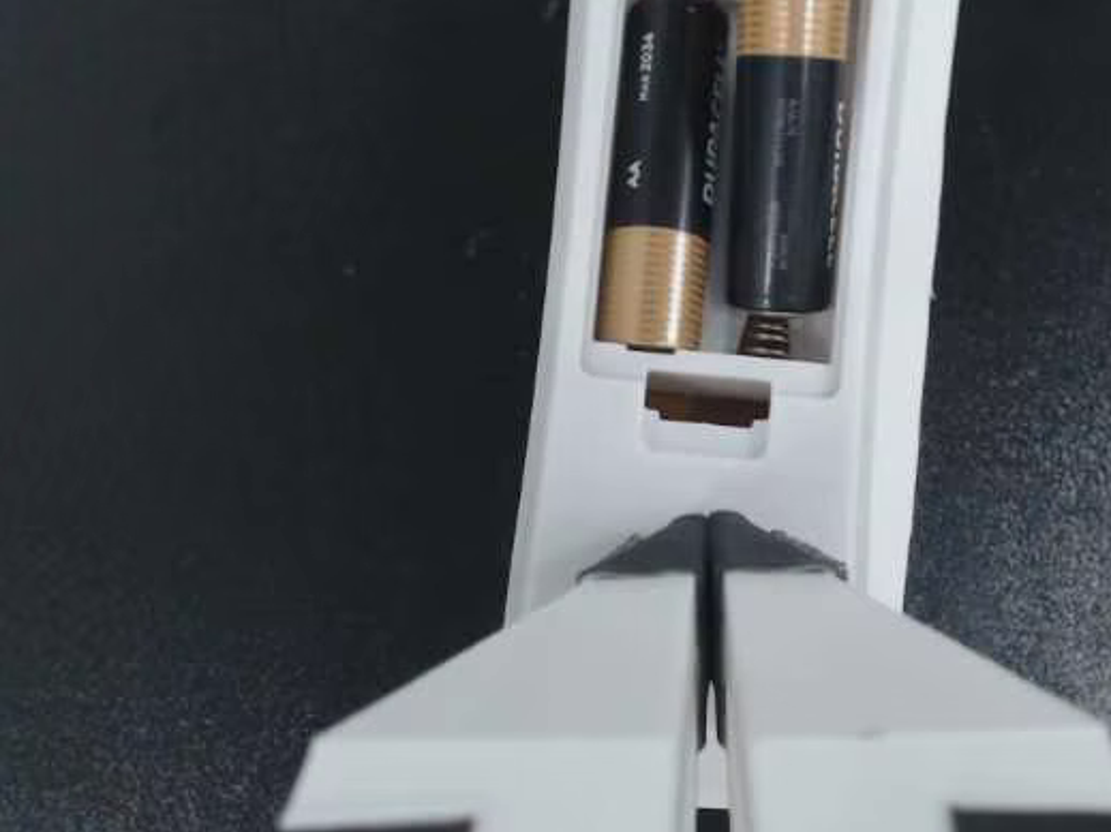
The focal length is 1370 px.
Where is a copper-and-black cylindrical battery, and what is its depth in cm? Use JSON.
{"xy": [664, 182], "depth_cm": 16.8}
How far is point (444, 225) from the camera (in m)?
0.20
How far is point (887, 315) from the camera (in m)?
0.17
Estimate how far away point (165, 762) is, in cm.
20.1
